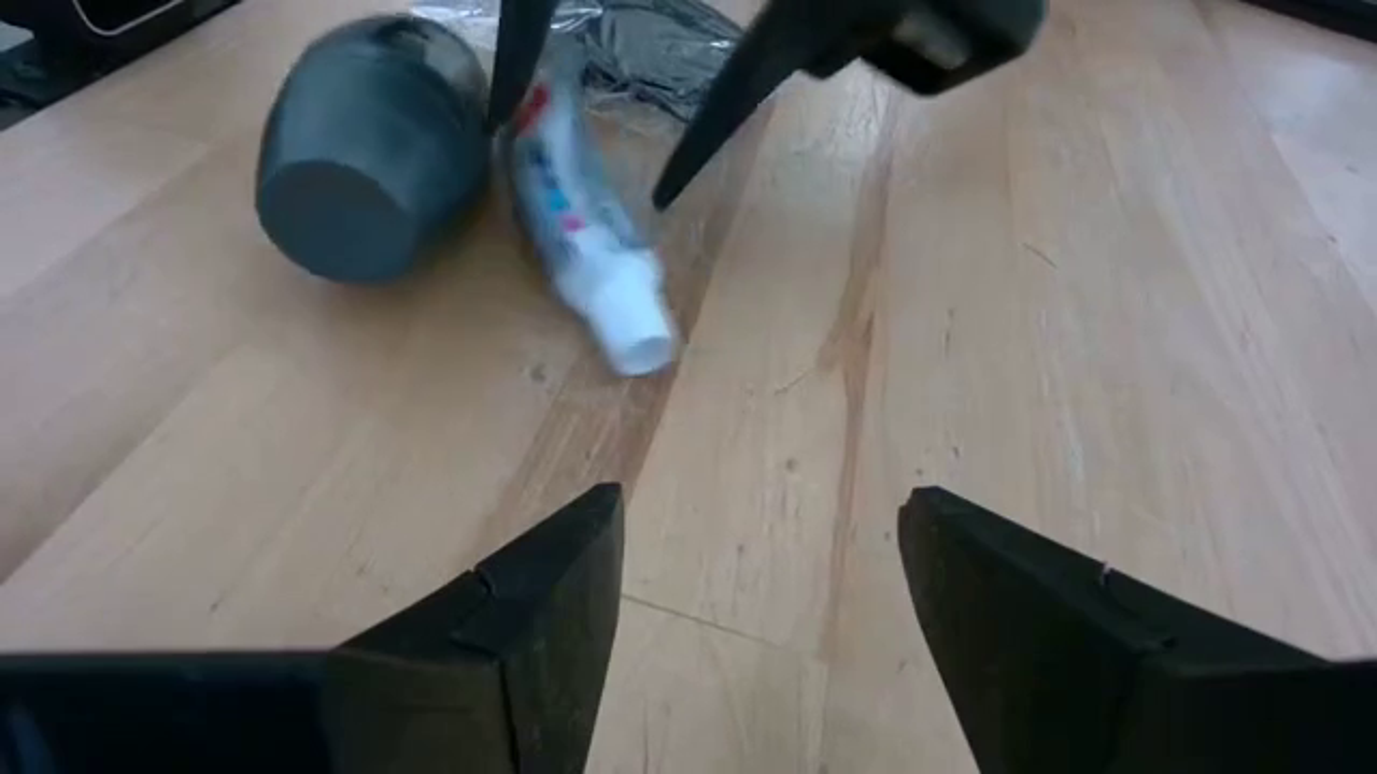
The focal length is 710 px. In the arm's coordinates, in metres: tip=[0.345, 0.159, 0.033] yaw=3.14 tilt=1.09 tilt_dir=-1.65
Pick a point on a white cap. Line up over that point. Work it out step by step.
White cap: at (625, 310)
Going straight down, the gripper lands at: (717, 612)
Gap right in the image ≈ -0.023 m
Gap up in the image ≈ 0.060 m
Image right, in the arm's axes = (cos(yaw), sin(yaw)) = (cos(3.14), sin(3.14)) = (-1.000, 0.002)
Image up, in the arm's axes = (-sin(yaw), cos(yaw)) = (-0.002, -1.000)
Move = gap right × image right + gap up × image up = -0.023 × (-1.000, 0.002) + 0.060 × (-0.002, -1.000) = (0.023, -0.060) m
New position = tip + move = (0.345, 0.159) + (0.023, -0.060) = (0.368, 0.099) m
Length of the move = √(0.023² + (-0.060)²) = 0.064 m
Lined up before moving (within 0.02 m)? 0.064 ≥ 0.02, so no
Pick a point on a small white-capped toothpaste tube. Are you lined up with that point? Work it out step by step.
Small white-capped toothpaste tube: at (599, 259)
Going straight down, the gripper lands at: (717, 612)
Gap right in the image ≈ -0.030 m
Gap up in the image ≈ 0.072 m
Image right, in the arm's axes = (cos(yaw), sin(yaw)) = (cos(3.14), sin(3.14)) = (-1.000, 0.002)
Image up, in the arm's axes = (-sin(yaw), cos(yaw)) = (-0.002, -1.000)
Move = gap right × image right + gap up × image up = -0.030 × (-1.000, 0.002) + 0.072 × (-0.002, -1.000) = (0.030, -0.072) m
New position = tip + move = (0.345, 0.159) + (0.030, -0.072) = (0.375, 0.087) m
Length of the move = √(0.030² + (-0.072)²) = 0.078 m
Lined up (within 0.02 m)? 0.078 ≥ 0.02, so no
